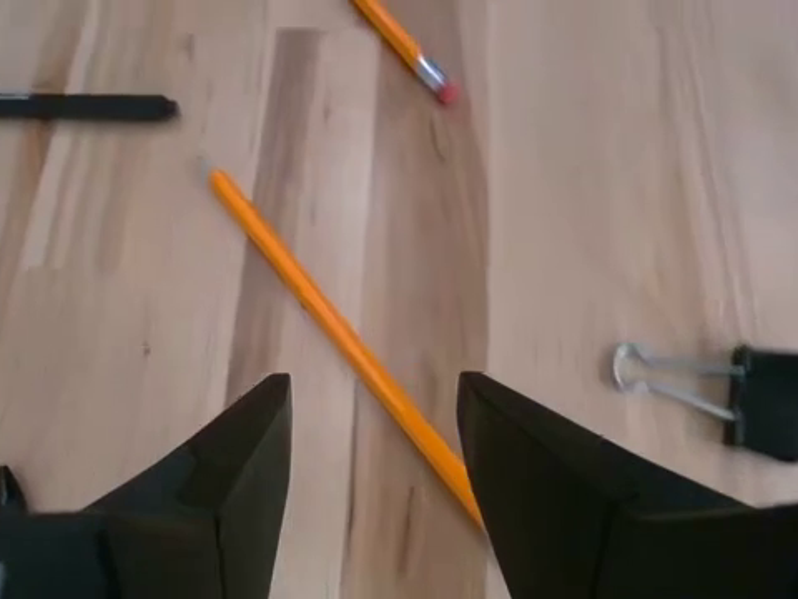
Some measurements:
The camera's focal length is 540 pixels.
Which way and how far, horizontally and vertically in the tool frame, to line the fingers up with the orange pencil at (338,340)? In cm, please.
0.8 cm left, then 2.1 cm down.
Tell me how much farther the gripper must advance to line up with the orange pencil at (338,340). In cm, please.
6.9 cm forward.
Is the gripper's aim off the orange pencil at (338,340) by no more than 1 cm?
no
